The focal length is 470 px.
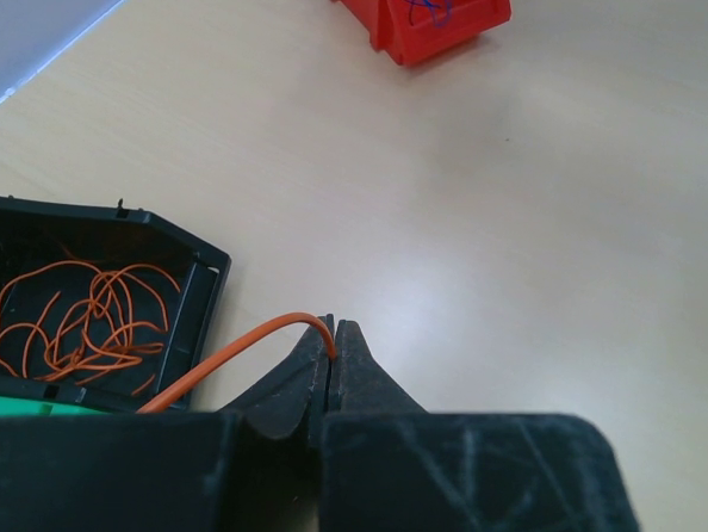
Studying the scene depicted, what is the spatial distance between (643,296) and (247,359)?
0.295m

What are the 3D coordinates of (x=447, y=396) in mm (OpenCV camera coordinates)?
(63, 89, 314)

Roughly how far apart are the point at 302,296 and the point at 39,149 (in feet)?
0.919

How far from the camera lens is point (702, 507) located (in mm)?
282

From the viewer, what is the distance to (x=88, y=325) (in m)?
0.335

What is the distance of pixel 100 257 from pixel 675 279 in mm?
435

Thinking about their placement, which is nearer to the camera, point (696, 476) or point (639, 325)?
point (696, 476)

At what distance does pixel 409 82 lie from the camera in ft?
1.456

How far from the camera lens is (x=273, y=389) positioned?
0.289ft

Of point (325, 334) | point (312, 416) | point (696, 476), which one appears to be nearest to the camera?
point (312, 416)

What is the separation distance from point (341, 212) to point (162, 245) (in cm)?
13.9

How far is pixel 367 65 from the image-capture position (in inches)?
17.92

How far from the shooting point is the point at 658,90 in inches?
17.20

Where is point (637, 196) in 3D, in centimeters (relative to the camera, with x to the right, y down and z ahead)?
(23.5, -5.8, 38.5)

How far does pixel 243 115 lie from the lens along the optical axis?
429mm

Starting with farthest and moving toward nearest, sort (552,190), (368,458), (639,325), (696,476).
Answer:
(552,190) → (639,325) → (696,476) → (368,458)

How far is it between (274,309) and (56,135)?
27.0 centimetres

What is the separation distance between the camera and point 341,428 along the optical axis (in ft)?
0.111

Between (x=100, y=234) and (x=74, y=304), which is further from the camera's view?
(x=74, y=304)

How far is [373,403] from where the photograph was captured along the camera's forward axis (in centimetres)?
8.0

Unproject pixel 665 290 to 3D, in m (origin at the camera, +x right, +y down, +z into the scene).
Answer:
(0.235, 0.018, 0.347)

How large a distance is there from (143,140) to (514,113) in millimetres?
335

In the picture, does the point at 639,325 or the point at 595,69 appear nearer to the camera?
the point at 639,325
